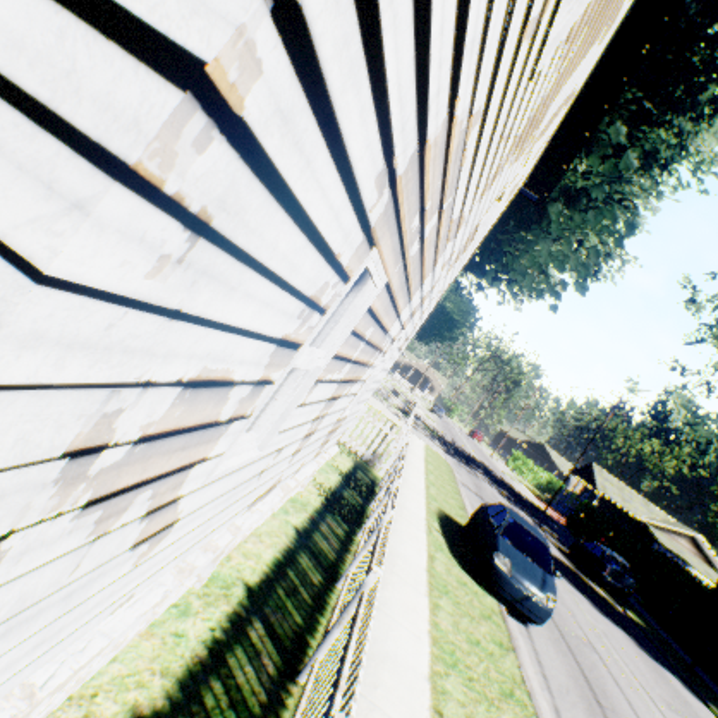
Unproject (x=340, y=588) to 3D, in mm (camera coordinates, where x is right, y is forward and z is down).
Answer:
(-207, 8244, 3261)

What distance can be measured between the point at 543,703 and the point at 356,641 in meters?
6.46

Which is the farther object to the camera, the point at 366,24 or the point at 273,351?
the point at 273,351

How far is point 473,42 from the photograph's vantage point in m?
2.19

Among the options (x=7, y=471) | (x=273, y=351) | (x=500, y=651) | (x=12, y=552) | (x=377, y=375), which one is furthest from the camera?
(x=500, y=651)

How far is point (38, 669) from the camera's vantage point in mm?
2683

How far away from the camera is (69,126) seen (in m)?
1.02

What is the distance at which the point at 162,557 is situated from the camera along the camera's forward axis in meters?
3.46

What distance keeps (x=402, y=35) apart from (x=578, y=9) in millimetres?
3297

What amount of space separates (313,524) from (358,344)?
19.0 feet

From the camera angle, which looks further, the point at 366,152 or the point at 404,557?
the point at 404,557

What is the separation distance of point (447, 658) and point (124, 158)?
341 inches

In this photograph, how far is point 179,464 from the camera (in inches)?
98.7

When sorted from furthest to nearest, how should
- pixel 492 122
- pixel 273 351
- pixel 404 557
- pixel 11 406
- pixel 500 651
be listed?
1. pixel 404 557
2. pixel 500 651
3. pixel 492 122
4. pixel 273 351
5. pixel 11 406

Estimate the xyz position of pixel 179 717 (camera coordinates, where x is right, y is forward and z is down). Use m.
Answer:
(-1.32, 4.51, 2.67)

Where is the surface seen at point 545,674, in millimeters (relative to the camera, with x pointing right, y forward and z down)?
(3554, 10521, 5871)

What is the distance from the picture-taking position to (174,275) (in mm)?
1389

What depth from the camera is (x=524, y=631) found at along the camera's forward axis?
1216 centimetres

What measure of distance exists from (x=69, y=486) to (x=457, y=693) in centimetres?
724

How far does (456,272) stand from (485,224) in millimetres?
1500

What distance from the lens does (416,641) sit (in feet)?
26.3

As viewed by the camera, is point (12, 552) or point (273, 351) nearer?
point (12, 552)

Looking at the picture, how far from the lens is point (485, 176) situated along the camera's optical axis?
17.1 feet
